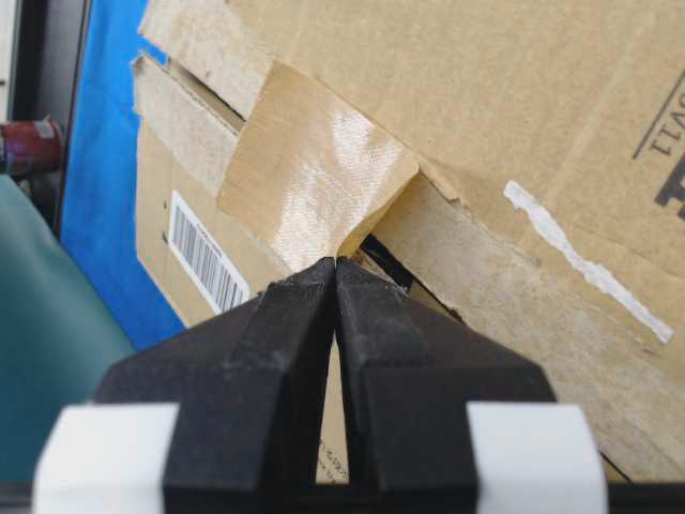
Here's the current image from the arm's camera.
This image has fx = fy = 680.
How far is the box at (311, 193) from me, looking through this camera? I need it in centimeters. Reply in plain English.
The box at (311, 193) is at a depth of 18 centimetres.
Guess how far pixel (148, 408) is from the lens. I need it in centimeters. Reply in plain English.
The distance from the camera to pixel (148, 408) is 7 centimetres.
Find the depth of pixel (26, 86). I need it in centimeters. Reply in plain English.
Pixel (26, 86) has a depth from the camera of 71 centimetres.
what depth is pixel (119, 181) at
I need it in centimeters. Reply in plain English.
The distance between the lens and pixel (119, 181) is 56 centimetres.
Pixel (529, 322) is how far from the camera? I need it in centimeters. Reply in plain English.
The distance between the camera and pixel (529, 322) comes out to 14 centimetres.
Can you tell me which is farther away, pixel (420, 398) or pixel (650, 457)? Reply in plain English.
Of pixel (420, 398) and pixel (650, 457), the more distant from the viewpoint is pixel (650, 457).
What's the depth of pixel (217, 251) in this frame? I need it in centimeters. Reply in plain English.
The z-distance from the camera to pixel (217, 251) is 24 centimetres.
